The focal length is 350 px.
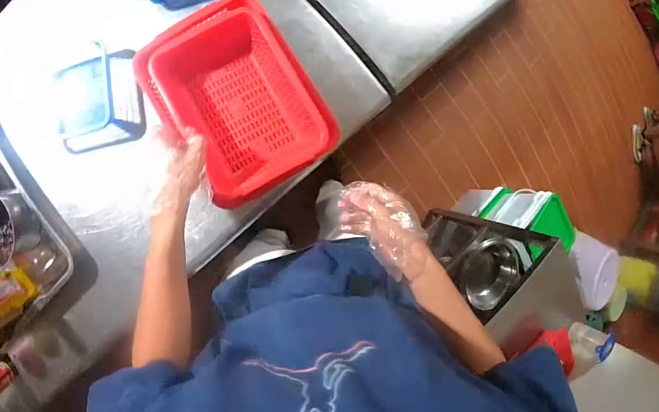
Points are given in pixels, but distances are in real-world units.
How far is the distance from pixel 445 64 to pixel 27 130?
174.4 cm

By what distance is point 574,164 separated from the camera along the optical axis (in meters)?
1.928

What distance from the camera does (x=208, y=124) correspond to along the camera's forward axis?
1.805 feet

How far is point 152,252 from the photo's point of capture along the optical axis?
39.9 centimetres

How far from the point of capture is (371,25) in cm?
65.0

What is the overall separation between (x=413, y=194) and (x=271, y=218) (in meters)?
0.660

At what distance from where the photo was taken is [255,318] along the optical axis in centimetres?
37.3

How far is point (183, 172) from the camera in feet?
1.370

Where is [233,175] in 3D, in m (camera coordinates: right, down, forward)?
(-0.157, -0.050, 0.558)

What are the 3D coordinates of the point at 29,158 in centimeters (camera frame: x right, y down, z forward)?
(-61.2, -10.0, 51.9)

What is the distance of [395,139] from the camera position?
1.578m

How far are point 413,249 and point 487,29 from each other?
182.1cm

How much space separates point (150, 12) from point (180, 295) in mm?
525

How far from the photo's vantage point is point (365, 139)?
151.0 centimetres

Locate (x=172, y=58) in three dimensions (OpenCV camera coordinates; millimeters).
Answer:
(-247, -240, 487)

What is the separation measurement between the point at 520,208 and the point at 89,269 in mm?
1379

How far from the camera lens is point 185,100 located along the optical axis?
536 mm
